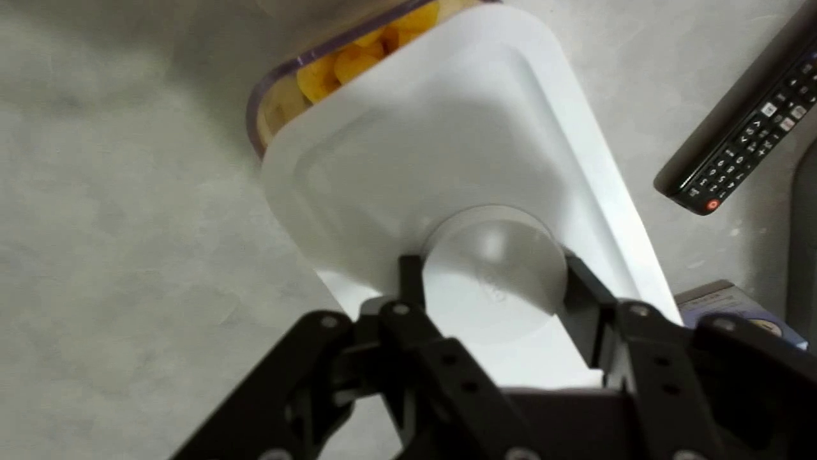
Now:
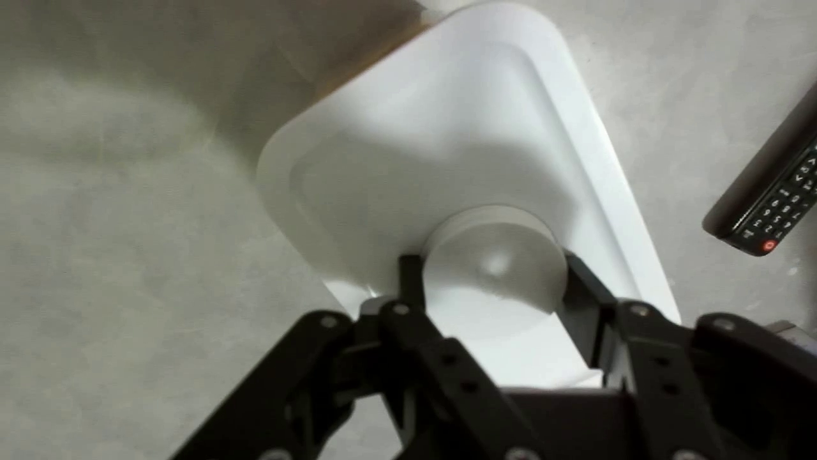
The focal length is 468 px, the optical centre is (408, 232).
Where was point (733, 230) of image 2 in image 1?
[680, 188]
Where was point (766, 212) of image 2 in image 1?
[712, 172]
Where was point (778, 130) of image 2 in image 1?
[729, 93]
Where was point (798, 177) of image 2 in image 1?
[743, 139]
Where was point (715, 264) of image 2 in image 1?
[663, 223]
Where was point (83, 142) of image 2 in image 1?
[30, 68]
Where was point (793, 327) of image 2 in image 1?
[731, 286]
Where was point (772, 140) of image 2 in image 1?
[722, 102]
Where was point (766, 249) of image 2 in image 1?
[710, 208]
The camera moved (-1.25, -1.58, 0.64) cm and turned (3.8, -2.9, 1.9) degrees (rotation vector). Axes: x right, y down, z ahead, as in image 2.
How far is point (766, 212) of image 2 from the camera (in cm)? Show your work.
In image 1: (712, 172)
Lens distortion: small
With the camera's turn undone = (712, 172) rotated by (-3.8, 2.9, -1.9) degrees = (743, 191)
Shift in x = 743 - 766 = -23 px
Pixels from centre = 743 - 408 = 335 px
Depth = (focal length * move right - pixels from centre * move ahead) / shift = (468 * (-1.25) - 335 * 0.64) / (-23) = (-585 - 214.4) / (-23) = -799.4 / (-23) = 34.8 cm
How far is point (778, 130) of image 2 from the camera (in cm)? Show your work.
In image 1: (729, 93)
Lens distortion: small
With the camera's turn undone = (729, 93) rotated by (-3.8, 2.9, -1.9) degrees = (754, 111)
Shift in x = 754 - 778 = -24 px
Pixels from centre = 754 - 408 = 346 px
Depth = (focal length * move right - pixels from centre * move ahead) / shift = (468 * (-1.25) - 346 * 0.64) / (-24) = (-585 - 221.44) / (-24) = -806.44 / (-24) = 33.6 cm
